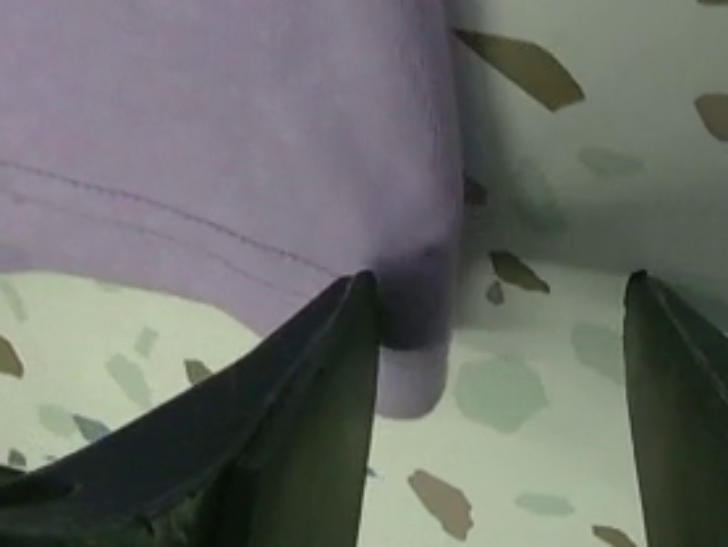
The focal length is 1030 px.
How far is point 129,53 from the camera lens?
15.6cm

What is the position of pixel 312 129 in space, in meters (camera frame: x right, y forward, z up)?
(-0.007, 0.147, 0.020)

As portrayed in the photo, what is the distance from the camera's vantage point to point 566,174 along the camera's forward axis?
14.0cm

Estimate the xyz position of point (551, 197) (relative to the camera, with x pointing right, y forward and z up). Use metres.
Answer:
(0.027, 0.145, 0.011)

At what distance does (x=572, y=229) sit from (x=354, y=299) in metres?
0.036

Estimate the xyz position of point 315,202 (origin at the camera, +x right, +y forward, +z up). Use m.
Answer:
(-0.007, 0.156, 0.011)

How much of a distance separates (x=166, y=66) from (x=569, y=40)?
6.2 cm

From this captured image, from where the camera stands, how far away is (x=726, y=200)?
0.131 metres

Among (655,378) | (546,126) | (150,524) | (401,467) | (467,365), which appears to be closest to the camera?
(150,524)

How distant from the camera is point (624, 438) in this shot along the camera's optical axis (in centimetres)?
17.3

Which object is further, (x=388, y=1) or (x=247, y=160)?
(x=247, y=160)

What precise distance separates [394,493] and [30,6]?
0.117 m

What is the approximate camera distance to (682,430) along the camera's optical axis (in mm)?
97

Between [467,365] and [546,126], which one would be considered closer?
[546,126]

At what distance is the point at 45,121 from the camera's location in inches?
6.93

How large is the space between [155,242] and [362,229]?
0.150 feet

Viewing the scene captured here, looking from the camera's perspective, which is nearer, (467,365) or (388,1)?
(388,1)

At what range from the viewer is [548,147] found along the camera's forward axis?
0.139 meters

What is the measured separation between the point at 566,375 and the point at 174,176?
0.071 metres

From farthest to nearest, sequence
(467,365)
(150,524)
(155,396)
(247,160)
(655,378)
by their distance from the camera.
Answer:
(155,396), (467,365), (247,160), (655,378), (150,524)

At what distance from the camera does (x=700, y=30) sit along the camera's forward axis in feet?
0.381

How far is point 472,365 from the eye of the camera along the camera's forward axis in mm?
178

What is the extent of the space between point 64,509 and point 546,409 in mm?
117
